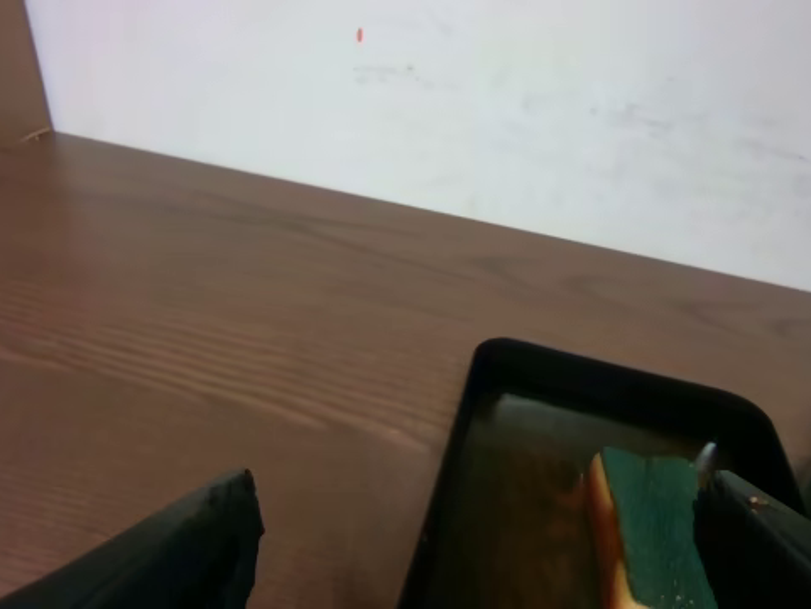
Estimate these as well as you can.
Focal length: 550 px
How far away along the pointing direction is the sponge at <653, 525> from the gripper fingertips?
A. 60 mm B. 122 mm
B
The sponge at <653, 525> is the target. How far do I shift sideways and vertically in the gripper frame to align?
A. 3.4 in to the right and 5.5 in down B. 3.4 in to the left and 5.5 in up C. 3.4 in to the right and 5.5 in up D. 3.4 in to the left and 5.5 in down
A
